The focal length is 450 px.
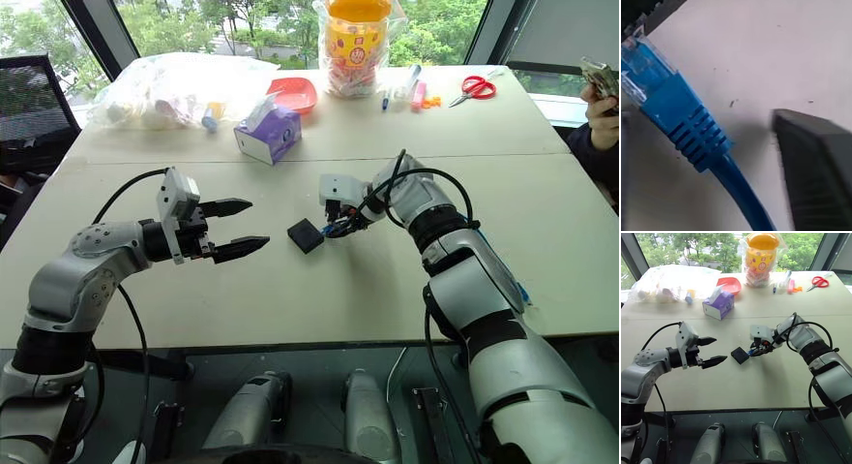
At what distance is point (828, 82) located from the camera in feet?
0.38

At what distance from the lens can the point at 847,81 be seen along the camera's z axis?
0.12m

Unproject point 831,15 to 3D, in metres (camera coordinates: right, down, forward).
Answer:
(0.023, -0.025, 0.117)

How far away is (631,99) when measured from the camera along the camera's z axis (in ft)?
0.30

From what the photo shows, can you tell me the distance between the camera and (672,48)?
0.11 m

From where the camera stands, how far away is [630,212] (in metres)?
0.10

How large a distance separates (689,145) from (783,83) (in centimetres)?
3.1

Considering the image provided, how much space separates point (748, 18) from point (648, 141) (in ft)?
0.13

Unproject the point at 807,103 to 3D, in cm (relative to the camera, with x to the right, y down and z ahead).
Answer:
(1.7, -0.3, 11.4)

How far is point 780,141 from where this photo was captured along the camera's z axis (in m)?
0.09

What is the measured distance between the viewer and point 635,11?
0.09m

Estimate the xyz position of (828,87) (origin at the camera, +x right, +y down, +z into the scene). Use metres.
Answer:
(0.022, -0.007, 0.115)

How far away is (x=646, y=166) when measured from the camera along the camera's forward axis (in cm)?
10.2

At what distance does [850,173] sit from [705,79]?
0.05m

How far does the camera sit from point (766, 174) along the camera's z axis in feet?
0.36
